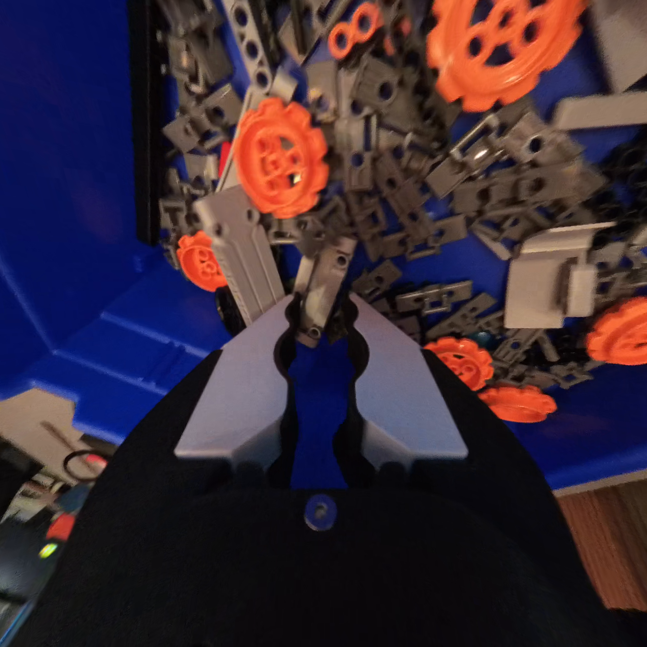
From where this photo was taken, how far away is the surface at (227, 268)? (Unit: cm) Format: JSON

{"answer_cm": 11.2}

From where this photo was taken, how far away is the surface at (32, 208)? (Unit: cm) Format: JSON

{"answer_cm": 9.4}

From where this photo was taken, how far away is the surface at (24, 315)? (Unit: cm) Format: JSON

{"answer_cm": 10.7}

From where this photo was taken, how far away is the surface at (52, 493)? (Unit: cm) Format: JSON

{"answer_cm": 265.3}

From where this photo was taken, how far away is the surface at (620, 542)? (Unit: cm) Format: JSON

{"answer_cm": 31.5}

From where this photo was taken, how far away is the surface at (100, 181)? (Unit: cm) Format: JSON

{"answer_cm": 11.1}

